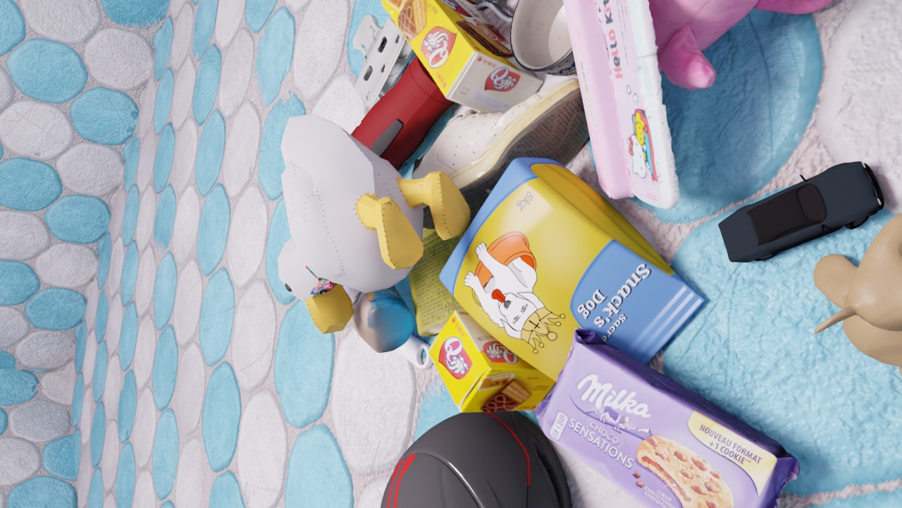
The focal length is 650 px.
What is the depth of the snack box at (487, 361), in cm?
66.1
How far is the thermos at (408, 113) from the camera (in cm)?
87.6
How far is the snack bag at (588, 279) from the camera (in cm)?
61.5
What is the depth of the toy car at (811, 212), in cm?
48.0
